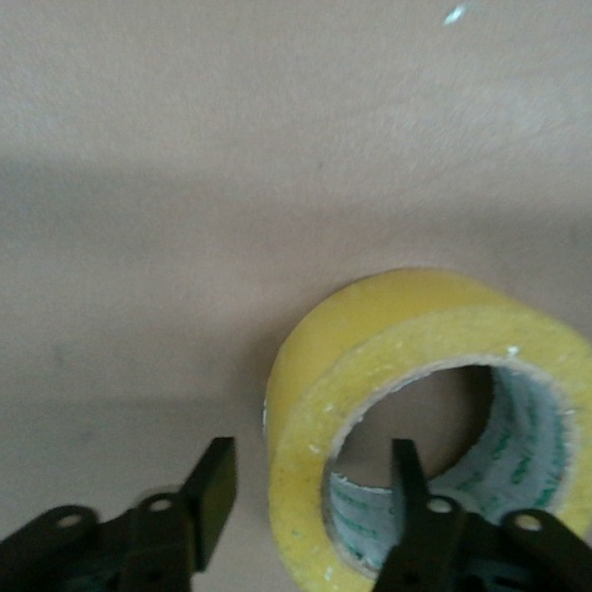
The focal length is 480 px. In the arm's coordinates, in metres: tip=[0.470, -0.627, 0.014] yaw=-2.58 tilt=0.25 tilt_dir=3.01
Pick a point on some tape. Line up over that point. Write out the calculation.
Tape: pixel (402, 326)
Where the gripper would land: (311, 482)
Error right in the picture ≈ 0.022 m
Error up in the picture ≈ 0.063 m
Picture right, in the arm's axes = (cos(yaw), sin(yaw)) = (cos(-2.58), sin(-2.58)) = (-0.846, -0.533)
Picture up, in the arm's axes = (-sin(yaw), cos(yaw)) = (0.533, -0.846)
Move = error right * picture right + error up * picture up = 0.022 * (-0.846, -0.533) + 0.063 * (0.533, -0.846) = (0.015, -0.065) m
Goal = tip + move = (0.470, -0.627) + (0.015, -0.065) = (0.485, -0.692) m
Distance to move = sqrt(0.015^2 + (-0.065)^2) = 0.067 m
Lined up before moving (within 0.02 m)? 0.067 >= 0.02, so no
